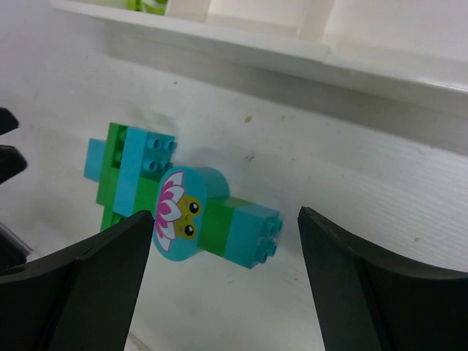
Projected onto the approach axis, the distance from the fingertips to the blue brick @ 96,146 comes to 8cm.
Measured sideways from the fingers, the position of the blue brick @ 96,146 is 10cm left.
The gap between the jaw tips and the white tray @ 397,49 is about 13cm.
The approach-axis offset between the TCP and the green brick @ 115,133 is 8cm.
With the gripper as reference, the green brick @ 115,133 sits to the left.
